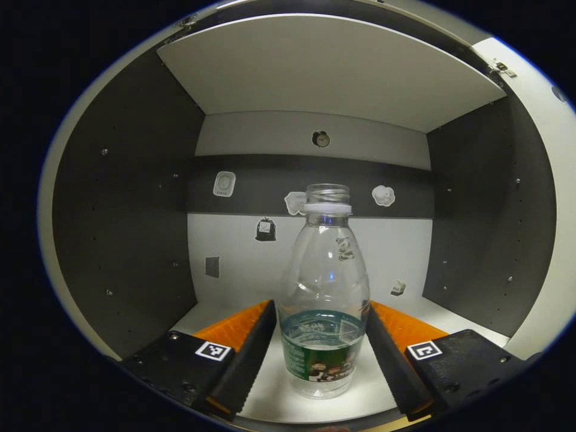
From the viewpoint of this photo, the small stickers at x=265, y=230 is 32.2cm away.
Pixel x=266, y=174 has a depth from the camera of 32.2cm.
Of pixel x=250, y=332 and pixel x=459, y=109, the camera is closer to pixel x=250, y=332.
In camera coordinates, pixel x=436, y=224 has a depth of 30.7cm.
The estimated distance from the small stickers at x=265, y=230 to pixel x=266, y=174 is 10.6cm.
